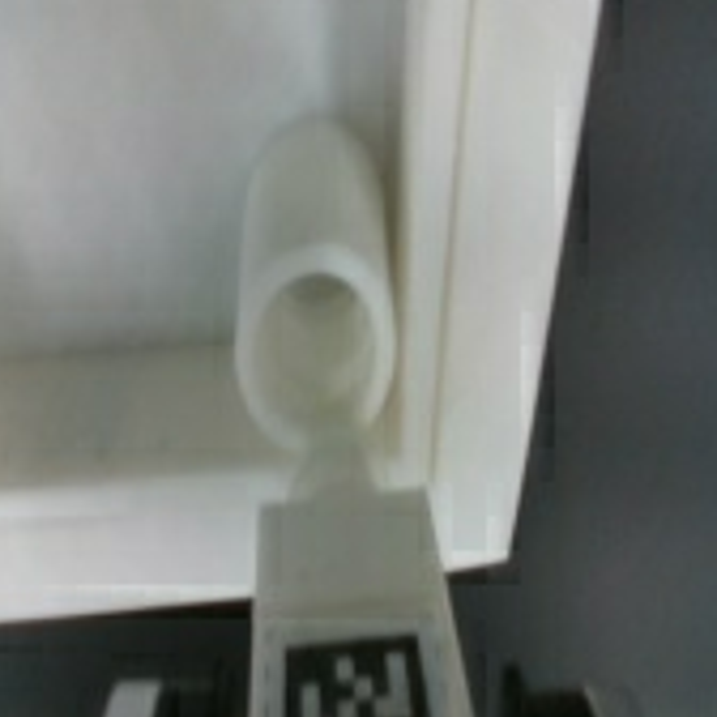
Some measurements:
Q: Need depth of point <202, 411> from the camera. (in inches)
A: 6.2 in.
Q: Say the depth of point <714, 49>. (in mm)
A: 152 mm.
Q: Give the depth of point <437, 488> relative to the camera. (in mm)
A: 158 mm.
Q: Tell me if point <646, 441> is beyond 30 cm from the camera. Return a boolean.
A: False
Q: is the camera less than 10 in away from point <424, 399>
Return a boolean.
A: True
